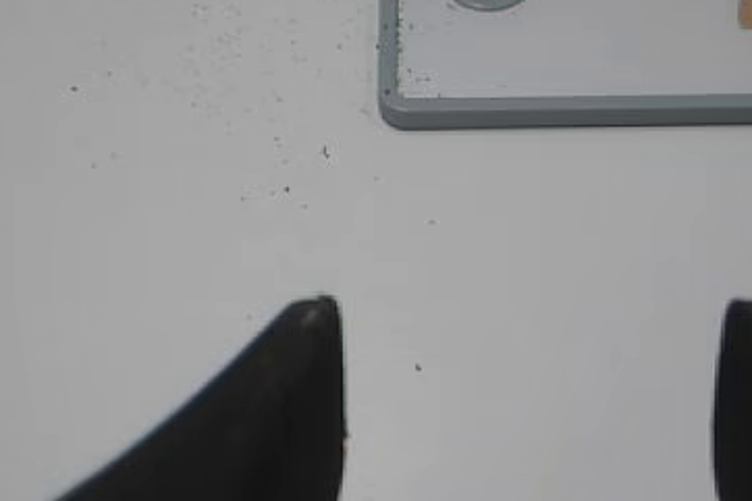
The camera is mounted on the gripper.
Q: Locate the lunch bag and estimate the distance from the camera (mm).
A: The camera can't see the lunch bag from here.
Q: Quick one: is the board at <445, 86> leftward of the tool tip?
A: yes
